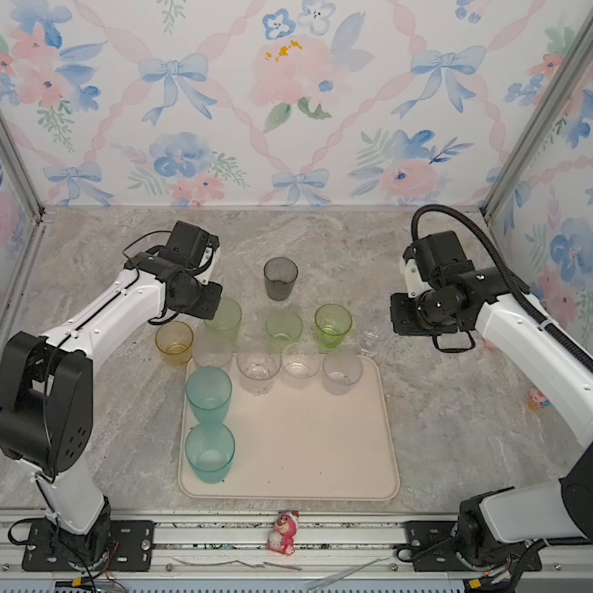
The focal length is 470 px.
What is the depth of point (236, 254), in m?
1.16
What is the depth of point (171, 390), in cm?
93.2
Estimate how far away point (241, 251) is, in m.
1.17
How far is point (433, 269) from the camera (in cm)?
68.1
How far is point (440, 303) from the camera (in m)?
0.65
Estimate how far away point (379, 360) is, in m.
0.97
